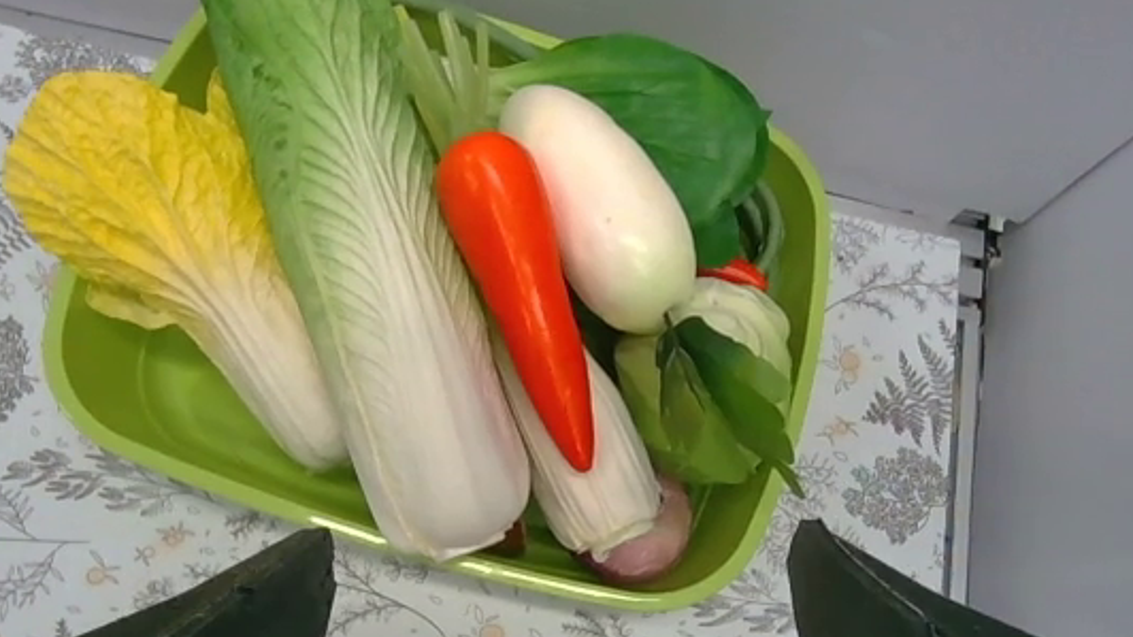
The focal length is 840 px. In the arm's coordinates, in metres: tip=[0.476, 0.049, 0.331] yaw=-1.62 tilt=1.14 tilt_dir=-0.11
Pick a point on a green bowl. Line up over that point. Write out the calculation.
Green bowl: at (135, 388)
Going straight down, the gripper lands at: (491, 626)
Error right in the picture ≈ -0.188 m
Error up in the picture ≈ 0.116 m
Picture right, in the arm's axes = (cos(yaw), sin(yaw)) = (cos(-1.62), sin(-1.62)) = (-0.049, -0.999)
Picture up, in the arm's axes = (-sin(yaw), cos(yaw)) = (0.999, -0.049)
Move = error right * picture right + error up * picture up = -0.188 * (-0.049, -0.999) + 0.116 * (0.999, -0.049) = (0.125, 0.182) m
Target = tip + move = (0.476, 0.049) + (0.125, 0.182) = (0.601, 0.231) m
Distance to move = sqrt(0.125^2 + 0.182^2) = 0.221 m
Lined up already (within 0.02 m)? 0.221 >= 0.02, so no
